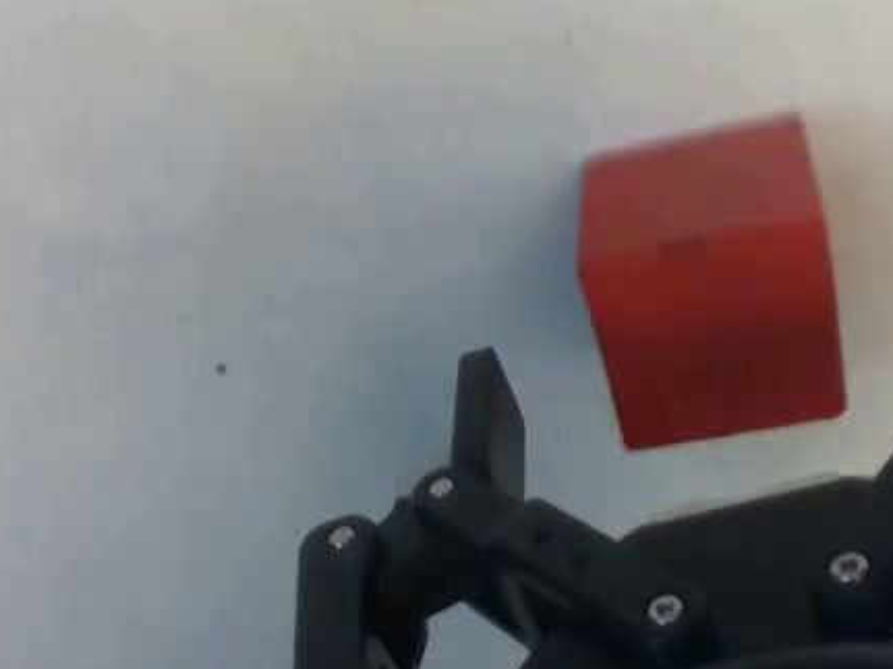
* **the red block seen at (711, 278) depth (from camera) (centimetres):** 24.7
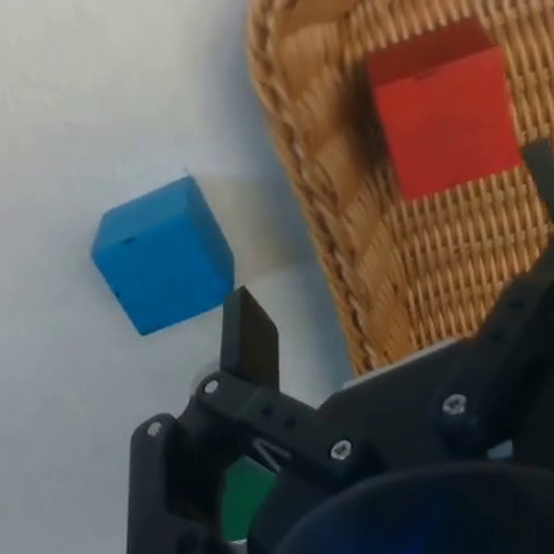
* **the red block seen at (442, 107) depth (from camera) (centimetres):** 33.3
